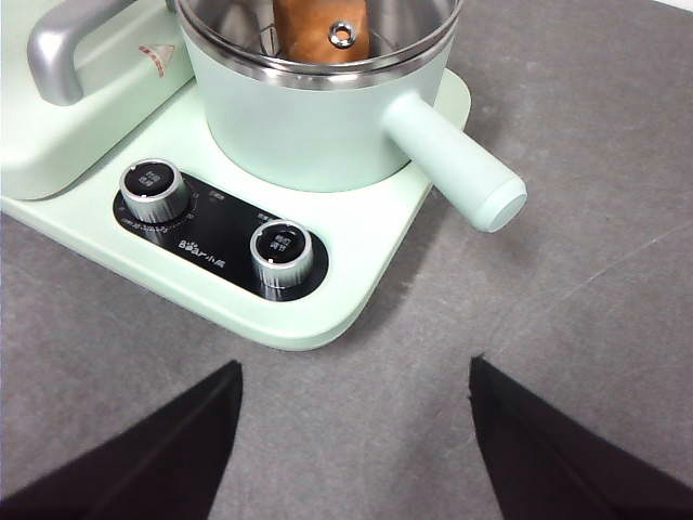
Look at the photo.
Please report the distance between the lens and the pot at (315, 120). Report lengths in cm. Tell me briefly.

The z-distance from the camera to the pot at (315, 120) is 25.9cm.

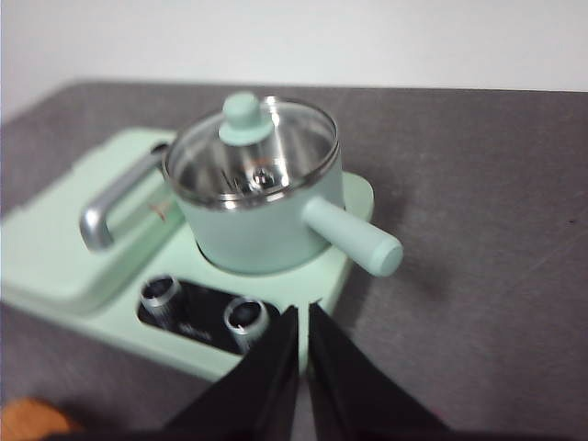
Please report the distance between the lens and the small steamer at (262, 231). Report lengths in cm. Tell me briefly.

The z-distance from the camera to the small steamer at (262, 231) is 33.7cm.

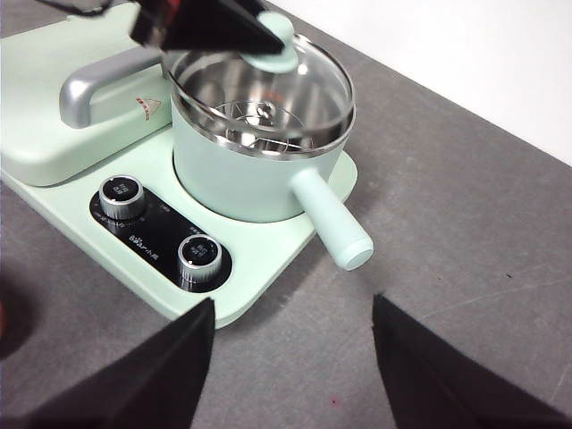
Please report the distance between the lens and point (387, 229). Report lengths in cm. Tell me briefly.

The z-distance from the camera to point (387, 229) is 47.0cm.

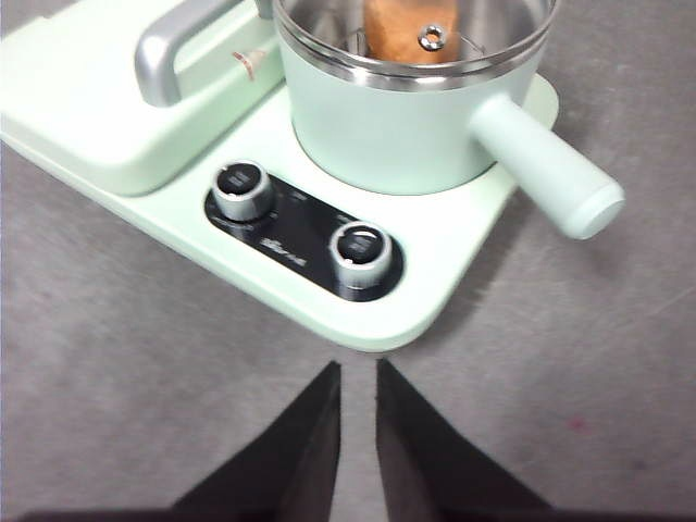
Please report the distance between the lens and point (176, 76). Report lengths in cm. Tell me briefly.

The z-distance from the camera to point (176, 76) is 29.8cm.

